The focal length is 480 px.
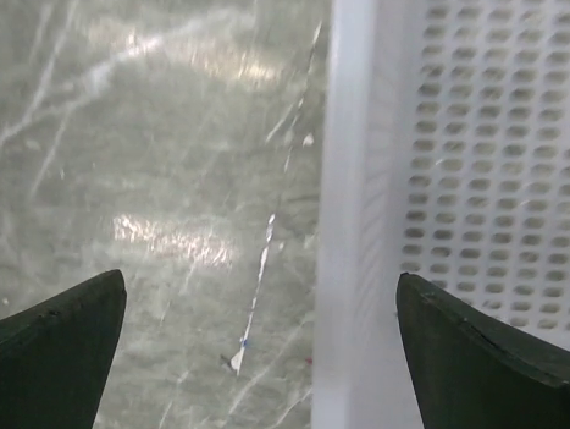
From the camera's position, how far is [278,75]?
26.0 centimetres

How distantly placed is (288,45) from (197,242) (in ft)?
0.394

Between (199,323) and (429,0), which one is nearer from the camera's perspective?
(429,0)

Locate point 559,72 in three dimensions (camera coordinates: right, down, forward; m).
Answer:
(0.140, -0.072, 0.248)

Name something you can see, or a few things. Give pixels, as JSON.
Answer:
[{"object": "white rectangular slotted basket", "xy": [364, 242]}]

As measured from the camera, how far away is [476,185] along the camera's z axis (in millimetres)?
263

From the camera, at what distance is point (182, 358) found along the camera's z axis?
290mm

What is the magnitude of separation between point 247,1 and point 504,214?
17.9 cm

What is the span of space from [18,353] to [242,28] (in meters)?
0.211

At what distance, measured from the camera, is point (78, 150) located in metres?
0.272

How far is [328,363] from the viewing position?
175 mm

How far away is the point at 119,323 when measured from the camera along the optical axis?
0.480 feet

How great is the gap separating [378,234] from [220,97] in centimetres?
11.6

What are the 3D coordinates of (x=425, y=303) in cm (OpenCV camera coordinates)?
(3.6, 2.3, 12.4)

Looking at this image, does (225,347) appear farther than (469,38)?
Yes

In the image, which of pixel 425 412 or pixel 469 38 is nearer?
pixel 425 412

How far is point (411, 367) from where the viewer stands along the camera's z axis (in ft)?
0.448

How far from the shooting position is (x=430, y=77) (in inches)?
10.08
